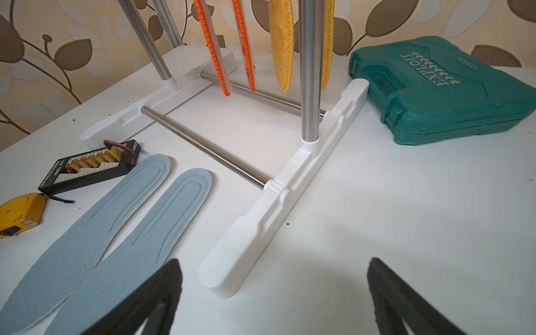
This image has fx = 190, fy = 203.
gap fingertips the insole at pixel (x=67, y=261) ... 13 inches
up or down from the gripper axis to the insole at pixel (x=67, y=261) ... down
